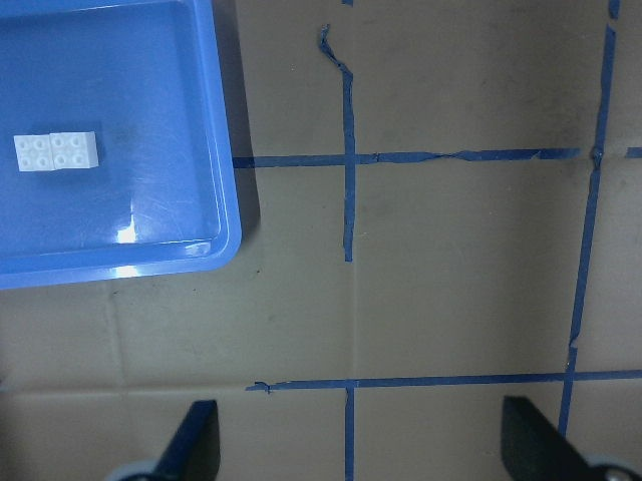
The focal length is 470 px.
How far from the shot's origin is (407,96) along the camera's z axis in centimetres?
42.8

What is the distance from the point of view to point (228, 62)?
41.8cm

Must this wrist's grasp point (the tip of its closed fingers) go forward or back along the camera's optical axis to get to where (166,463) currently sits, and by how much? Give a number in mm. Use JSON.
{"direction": "back", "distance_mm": 49}

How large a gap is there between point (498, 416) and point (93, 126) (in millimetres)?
512

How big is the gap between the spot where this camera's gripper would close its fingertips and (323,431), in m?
0.390

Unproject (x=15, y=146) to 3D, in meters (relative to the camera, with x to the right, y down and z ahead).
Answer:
(-0.276, -0.084, 0.416)

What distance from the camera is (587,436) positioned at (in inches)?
20.64

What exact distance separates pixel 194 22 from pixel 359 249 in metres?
0.255

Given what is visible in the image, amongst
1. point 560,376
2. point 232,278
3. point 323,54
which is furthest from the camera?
point 560,376

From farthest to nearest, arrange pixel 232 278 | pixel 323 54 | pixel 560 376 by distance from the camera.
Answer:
pixel 560 376
pixel 232 278
pixel 323 54

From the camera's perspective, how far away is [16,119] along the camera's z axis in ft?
1.407

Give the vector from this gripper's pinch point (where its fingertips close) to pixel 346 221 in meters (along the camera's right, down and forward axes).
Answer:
(0.011, -0.076, 0.297)

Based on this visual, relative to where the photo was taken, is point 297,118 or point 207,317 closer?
point 297,118

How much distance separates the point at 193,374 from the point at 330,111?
30.7cm

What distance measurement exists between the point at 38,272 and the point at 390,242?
337 millimetres

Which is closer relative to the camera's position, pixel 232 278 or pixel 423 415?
pixel 232 278

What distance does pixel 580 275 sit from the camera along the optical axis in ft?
1.555

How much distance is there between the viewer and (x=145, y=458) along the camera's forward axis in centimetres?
52.4

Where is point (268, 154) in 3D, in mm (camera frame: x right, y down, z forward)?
(-52, -81, 440)

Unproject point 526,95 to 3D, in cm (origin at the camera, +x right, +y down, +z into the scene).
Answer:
(18.7, -13.3, 42.9)

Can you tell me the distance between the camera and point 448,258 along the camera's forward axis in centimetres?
46.8

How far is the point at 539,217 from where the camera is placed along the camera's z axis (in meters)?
0.458

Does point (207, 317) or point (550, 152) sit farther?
point (207, 317)

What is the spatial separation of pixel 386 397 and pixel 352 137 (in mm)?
279

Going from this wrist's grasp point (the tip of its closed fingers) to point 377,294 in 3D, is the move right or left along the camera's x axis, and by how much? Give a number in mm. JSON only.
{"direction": "right", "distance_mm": 44}

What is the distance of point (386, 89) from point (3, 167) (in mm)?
368

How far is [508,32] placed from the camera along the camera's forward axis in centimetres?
41.4
